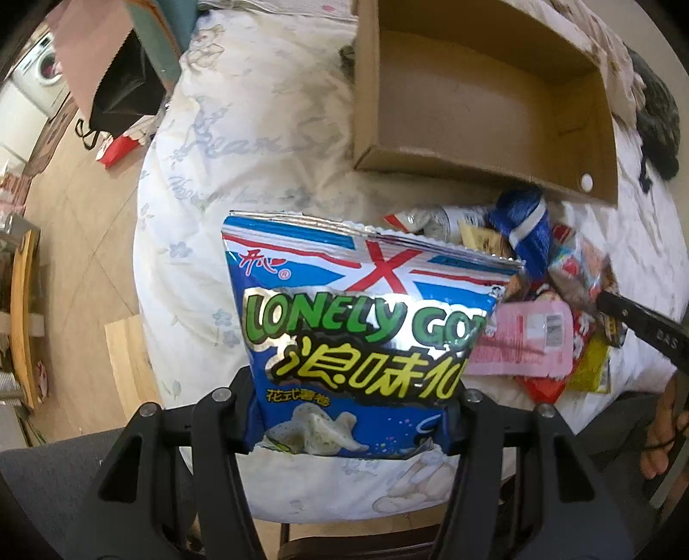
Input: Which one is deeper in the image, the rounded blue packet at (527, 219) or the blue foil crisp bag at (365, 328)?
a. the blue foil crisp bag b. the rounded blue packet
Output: b
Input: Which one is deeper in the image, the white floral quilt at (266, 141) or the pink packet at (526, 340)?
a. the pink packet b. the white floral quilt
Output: b
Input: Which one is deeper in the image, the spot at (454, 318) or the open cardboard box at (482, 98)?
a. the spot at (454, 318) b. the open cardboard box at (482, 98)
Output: b
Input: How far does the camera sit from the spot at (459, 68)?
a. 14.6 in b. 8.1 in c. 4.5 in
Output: b
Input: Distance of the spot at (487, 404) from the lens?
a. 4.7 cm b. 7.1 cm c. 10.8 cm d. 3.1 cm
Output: b
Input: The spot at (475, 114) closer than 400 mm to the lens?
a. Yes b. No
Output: a
